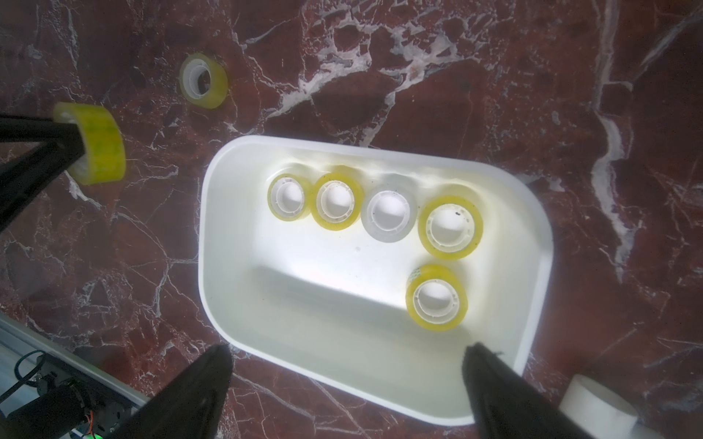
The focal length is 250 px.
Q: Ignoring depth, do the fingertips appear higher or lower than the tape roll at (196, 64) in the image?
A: Lower.
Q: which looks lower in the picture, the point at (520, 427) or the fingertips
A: The point at (520, 427).
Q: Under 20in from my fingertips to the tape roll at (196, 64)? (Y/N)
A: Y.
